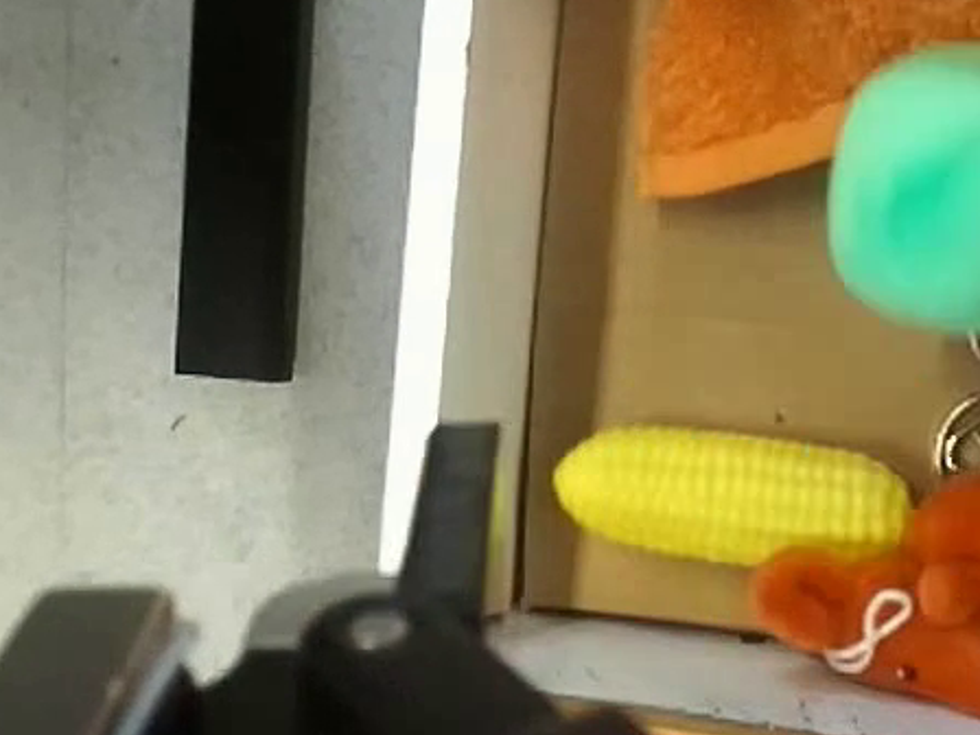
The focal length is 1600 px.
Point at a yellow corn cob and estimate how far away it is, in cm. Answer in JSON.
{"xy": [679, 491], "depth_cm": 38.4}
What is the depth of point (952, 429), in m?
0.396
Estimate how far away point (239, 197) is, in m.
0.965
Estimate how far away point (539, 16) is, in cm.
39.2
